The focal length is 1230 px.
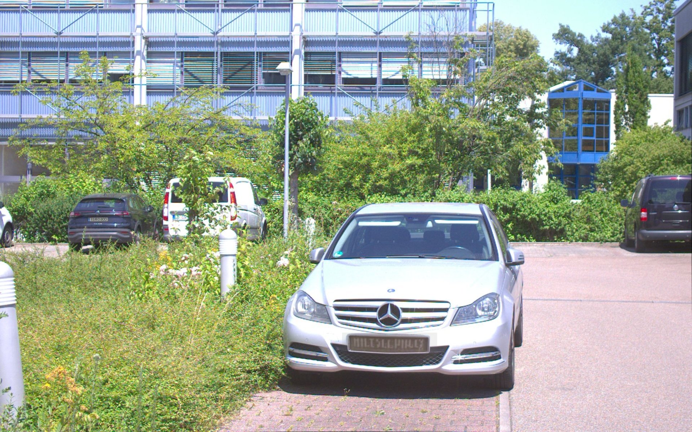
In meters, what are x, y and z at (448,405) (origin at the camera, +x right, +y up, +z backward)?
(0.77, -1.41, -9.01)

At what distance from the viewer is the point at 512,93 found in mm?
36977

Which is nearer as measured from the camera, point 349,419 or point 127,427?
point 127,427

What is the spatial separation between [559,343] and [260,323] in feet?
12.9

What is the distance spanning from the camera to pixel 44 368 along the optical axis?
288 inches

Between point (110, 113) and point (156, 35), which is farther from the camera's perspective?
point (156, 35)

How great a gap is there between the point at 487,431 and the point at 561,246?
24859 mm

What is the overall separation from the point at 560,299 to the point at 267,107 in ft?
69.9

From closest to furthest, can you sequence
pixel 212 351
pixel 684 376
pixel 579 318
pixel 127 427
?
pixel 127 427 → pixel 212 351 → pixel 684 376 → pixel 579 318

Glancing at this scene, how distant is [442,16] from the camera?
45.4m

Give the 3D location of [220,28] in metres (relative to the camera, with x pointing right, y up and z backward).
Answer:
(-4.62, 6.84, -46.43)

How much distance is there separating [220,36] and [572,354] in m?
36.0

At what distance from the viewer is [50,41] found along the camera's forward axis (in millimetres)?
47336

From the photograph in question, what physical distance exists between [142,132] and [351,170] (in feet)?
21.4

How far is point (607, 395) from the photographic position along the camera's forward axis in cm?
951

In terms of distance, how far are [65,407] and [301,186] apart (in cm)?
2592

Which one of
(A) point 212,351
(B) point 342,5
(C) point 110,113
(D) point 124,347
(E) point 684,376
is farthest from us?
(B) point 342,5

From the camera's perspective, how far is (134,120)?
3670 cm

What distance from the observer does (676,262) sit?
2626 centimetres

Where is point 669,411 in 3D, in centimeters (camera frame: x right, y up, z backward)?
(234, -143, -885)

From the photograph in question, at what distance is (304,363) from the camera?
364 inches

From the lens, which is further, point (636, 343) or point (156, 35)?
point (156, 35)

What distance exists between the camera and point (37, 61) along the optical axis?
47.5 meters
